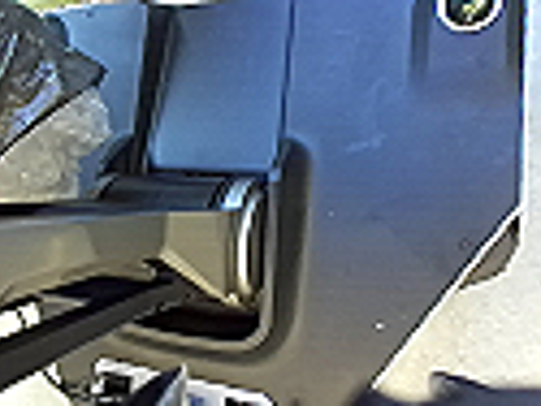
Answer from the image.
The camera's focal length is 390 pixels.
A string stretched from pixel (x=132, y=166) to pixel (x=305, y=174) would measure twenty-three centimetres.
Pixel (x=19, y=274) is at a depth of fifteen centimetres.
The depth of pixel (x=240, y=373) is forty centimetres.
